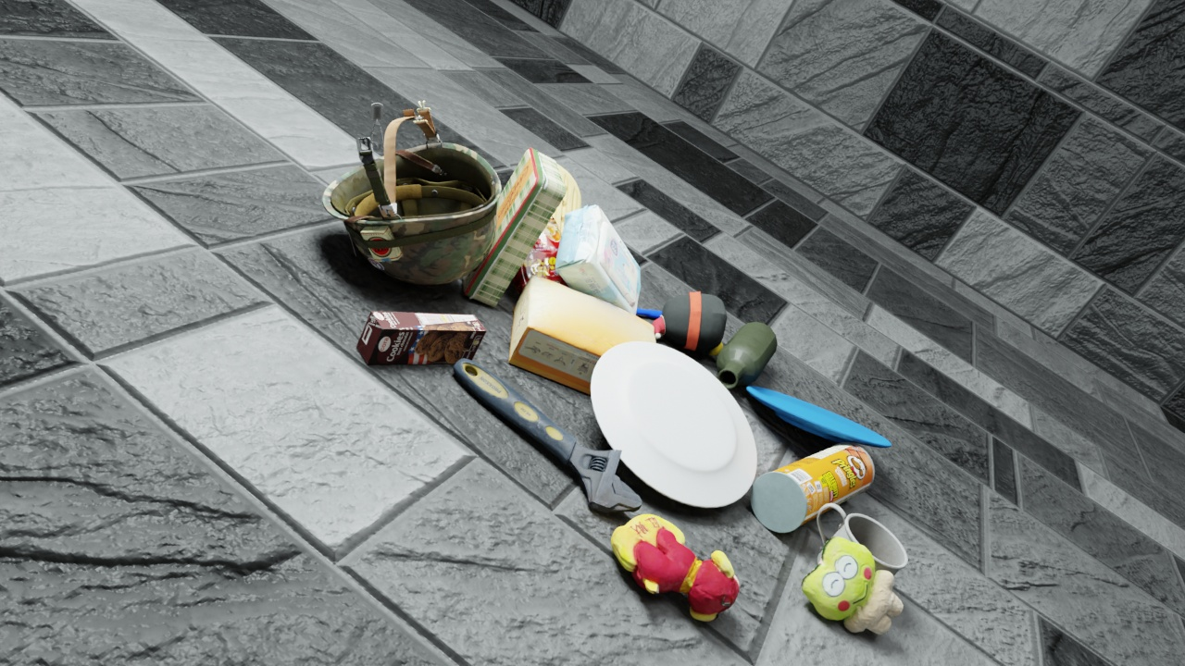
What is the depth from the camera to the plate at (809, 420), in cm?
127.9
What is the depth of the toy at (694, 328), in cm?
134.7
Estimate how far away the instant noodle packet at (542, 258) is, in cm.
125.4
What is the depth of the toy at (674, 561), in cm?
85.2
